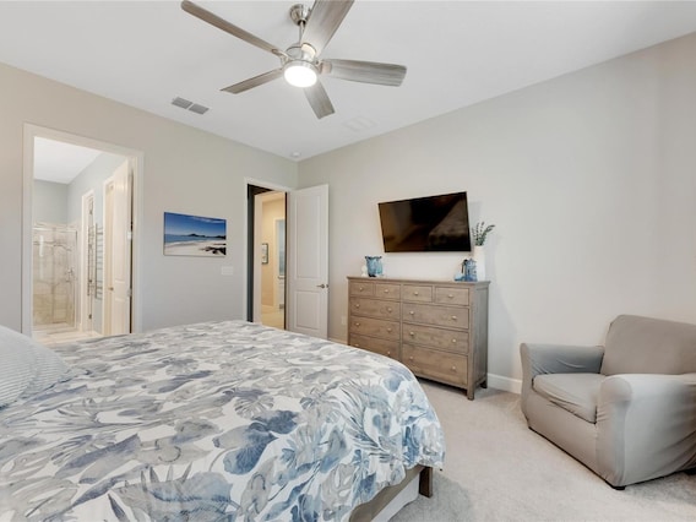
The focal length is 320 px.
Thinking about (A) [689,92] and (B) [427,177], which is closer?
(A) [689,92]

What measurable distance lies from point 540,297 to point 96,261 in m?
6.12

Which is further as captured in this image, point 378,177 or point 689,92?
point 378,177

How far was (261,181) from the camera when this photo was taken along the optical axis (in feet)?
14.9

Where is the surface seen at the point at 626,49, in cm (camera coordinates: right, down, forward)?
(215, -162, 241)

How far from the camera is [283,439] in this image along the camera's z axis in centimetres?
96

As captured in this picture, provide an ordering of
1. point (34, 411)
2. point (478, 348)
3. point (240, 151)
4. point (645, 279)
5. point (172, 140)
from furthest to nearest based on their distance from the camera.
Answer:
point (240, 151)
point (172, 140)
point (478, 348)
point (645, 279)
point (34, 411)

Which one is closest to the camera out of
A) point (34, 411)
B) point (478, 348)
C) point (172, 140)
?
point (34, 411)

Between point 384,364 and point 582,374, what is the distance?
1739 millimetres

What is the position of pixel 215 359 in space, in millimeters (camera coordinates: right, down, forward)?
(-664, 495, 1594)

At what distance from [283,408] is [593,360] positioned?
8.14 ft

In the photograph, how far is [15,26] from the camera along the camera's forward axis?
220cm

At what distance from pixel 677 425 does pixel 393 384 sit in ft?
5.43

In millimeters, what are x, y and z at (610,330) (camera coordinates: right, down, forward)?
(2027, 533, 2419)

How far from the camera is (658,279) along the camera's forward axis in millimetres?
2330

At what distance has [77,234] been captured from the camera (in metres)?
5.81

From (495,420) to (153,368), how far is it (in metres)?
2.40

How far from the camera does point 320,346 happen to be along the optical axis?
6.09ft

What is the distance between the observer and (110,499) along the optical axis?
2.22ft

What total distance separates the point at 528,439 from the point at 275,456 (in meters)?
2.07

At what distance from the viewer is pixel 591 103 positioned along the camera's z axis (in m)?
2.62

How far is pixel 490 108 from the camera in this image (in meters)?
3.15

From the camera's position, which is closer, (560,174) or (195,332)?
(195,332)
